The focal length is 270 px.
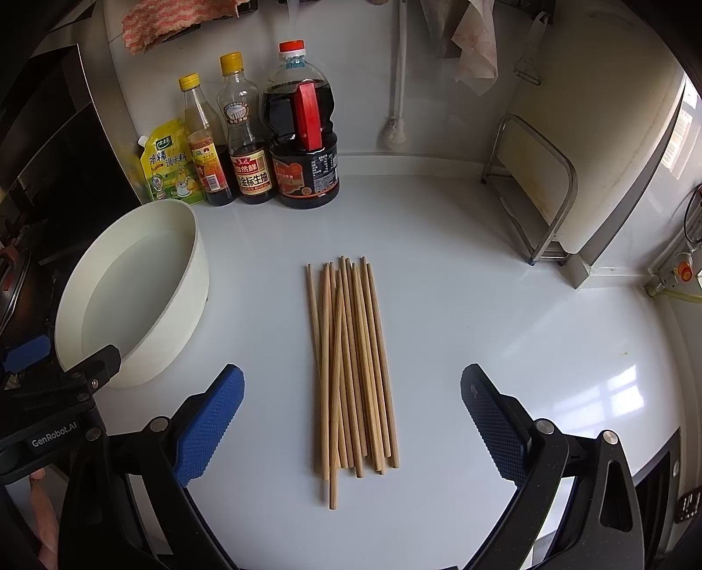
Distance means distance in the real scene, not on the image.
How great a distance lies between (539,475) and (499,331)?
0.912ft

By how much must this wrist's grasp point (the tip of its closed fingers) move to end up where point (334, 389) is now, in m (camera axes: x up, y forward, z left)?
(-0.051, 0.121, 0.019)

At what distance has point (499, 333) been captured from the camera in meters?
0.29

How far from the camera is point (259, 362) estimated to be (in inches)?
10.83

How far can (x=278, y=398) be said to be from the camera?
254 millimetres

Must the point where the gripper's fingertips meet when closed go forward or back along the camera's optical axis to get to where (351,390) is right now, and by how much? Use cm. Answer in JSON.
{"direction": "forward", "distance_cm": 12.2}

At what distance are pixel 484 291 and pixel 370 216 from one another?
197 millimetres

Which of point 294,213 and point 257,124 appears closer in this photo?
point 257,124

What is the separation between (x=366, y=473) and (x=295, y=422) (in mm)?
85

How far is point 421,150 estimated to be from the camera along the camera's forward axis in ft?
1.38

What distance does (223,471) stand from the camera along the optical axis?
0.21 m

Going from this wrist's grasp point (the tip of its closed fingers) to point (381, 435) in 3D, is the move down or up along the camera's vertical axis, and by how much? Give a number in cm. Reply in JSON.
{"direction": "down", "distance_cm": 9.1}

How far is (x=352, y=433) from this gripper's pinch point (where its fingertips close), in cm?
13.5

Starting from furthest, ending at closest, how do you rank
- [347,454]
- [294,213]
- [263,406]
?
[294,213]
[263,406]
[347,454]

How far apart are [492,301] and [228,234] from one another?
1.291ft

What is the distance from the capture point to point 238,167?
0.35 m

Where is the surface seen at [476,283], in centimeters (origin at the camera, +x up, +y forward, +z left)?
(2.1, 32.8, -16.2)

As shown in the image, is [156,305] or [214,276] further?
[214,276]

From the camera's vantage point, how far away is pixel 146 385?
9.90 inches

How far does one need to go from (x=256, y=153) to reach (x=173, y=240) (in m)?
0.18

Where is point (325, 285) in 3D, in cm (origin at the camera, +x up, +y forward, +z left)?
(1.6, 31.7, 3.2)

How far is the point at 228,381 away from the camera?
0.310ft

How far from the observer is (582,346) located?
0.27 m

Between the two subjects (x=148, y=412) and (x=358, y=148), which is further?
(x=358, y=148)

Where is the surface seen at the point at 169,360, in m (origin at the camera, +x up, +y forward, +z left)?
(-0.070, 0.252, 0.210)

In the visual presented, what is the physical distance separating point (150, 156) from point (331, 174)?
361 mm

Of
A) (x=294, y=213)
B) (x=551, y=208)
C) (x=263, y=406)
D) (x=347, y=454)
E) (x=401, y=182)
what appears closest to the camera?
(x=347, y=454)
